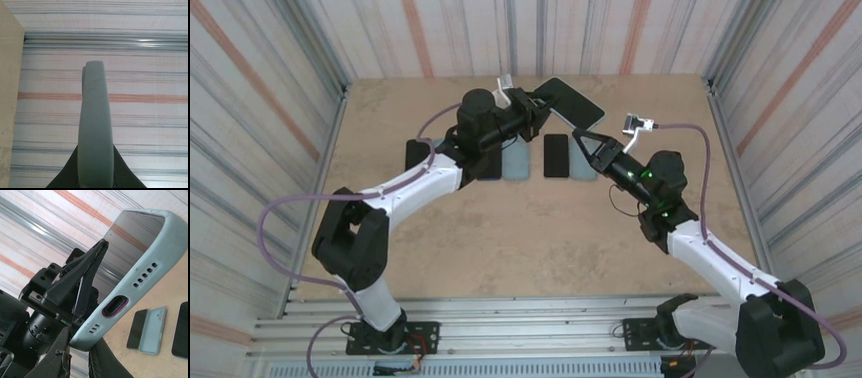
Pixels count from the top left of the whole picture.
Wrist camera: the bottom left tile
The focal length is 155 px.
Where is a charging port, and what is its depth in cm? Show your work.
Location: (114, 306)
Opposite edges: (105, 316), (125, 296)
Span in the image = √((125 − 105)² + (316 − 296)²) = 28 px
Actual span ≈ 1.2 cm
Distance = focal length × actual span ÷ span in the image = 155 × 1.2 ÷ 28 = 6.6 cm
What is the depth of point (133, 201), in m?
0.506
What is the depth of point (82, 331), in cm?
7.3
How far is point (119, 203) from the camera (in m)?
0.534
